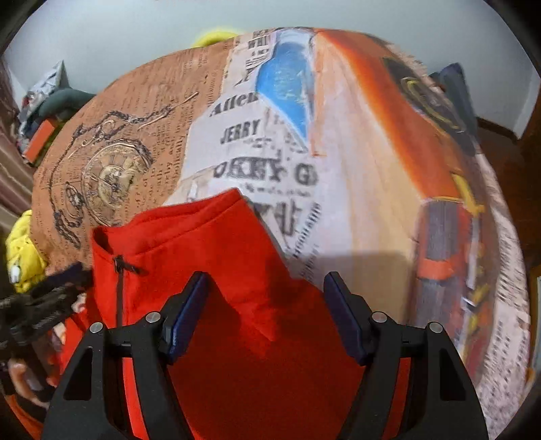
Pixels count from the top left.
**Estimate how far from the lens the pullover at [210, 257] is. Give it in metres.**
0.111

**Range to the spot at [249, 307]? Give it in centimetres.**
10.8

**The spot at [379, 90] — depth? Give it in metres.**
0.164

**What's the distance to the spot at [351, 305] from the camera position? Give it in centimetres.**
8.0

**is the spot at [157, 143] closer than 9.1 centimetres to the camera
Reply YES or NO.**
NO

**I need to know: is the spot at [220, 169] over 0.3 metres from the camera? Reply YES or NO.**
NO

